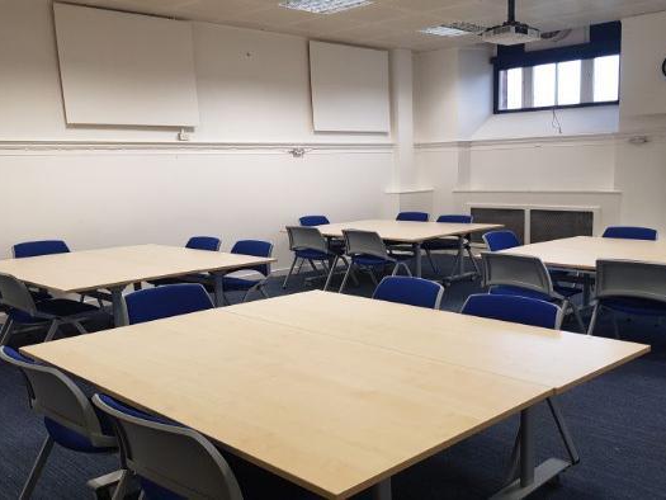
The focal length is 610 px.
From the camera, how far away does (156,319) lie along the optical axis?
3.13 m

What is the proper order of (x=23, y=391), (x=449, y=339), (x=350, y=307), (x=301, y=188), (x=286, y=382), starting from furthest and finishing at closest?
(x=301, y=188), (x=23, y=391), (x=350, y=307), (x=449, y=339), (x=286, y=382)

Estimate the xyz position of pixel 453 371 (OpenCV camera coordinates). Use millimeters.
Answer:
(402, 404, 2019)

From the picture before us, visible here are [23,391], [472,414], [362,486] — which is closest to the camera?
[362,486]

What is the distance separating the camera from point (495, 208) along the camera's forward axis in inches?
332

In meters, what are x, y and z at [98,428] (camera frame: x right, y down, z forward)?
(-0.75, 0.57, 1.95)

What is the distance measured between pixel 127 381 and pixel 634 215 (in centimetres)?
680

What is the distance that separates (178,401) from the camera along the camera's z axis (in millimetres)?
1838

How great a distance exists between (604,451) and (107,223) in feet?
16.6

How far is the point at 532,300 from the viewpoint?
2.67 meters

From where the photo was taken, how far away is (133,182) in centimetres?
636

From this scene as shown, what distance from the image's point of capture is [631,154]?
23.6ft

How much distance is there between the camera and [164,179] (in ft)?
21.6

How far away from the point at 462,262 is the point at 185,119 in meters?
3.63

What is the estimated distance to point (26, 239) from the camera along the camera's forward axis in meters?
5.69

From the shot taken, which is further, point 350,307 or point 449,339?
point 350,307

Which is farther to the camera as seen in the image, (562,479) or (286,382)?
(562,479)

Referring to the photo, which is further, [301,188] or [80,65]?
[301,188]

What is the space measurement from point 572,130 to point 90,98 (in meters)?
5.78

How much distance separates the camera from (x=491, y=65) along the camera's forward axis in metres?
8.83

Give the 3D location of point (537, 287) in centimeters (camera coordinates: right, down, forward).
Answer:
(137, 25, 406)

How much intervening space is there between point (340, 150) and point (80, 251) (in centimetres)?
384

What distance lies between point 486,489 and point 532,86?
7.08m
